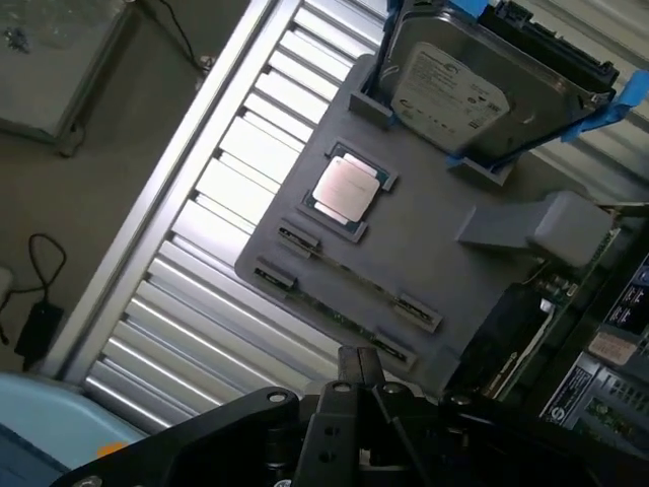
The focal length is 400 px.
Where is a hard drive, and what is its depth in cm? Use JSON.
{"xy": [488, 86], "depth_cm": 20.1}
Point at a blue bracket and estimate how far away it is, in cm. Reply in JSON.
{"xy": [598, 121], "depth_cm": 18.0}
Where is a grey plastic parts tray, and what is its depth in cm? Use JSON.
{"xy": [388, 281], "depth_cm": 32.2}
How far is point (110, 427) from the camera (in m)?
0.299
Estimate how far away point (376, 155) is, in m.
0.319
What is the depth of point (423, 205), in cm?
31.9
